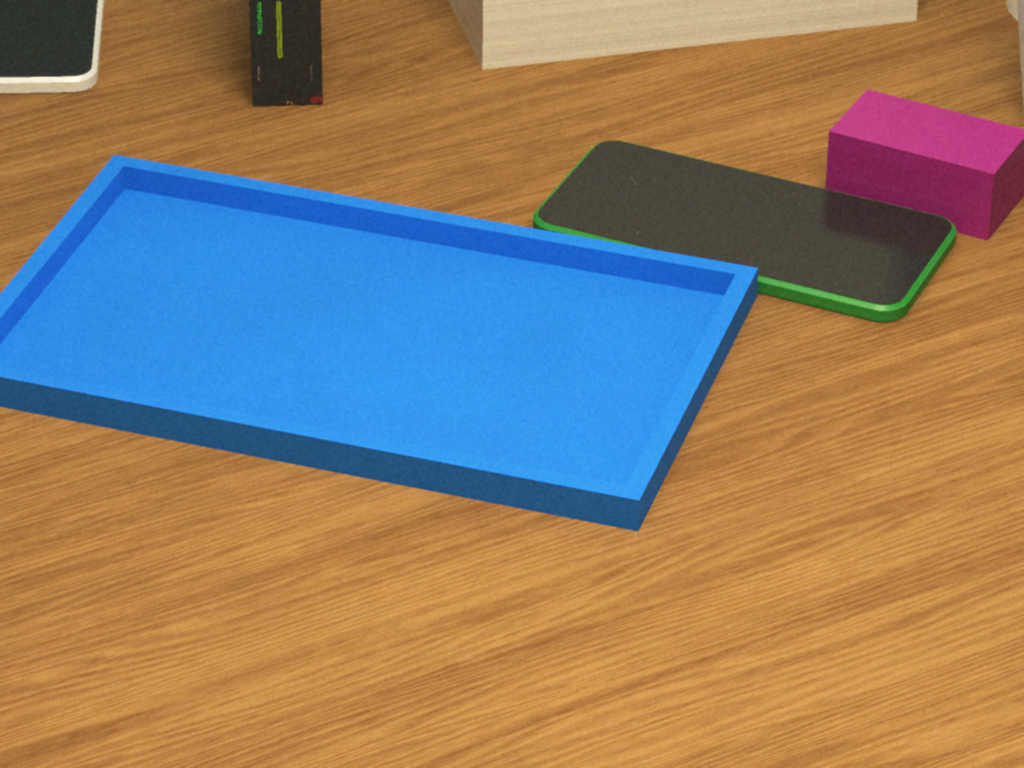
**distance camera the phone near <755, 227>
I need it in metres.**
1.54

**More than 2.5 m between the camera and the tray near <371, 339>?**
No.

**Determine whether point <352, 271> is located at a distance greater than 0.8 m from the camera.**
Yes.

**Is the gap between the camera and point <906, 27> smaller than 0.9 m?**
No.

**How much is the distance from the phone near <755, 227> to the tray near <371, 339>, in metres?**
0.17

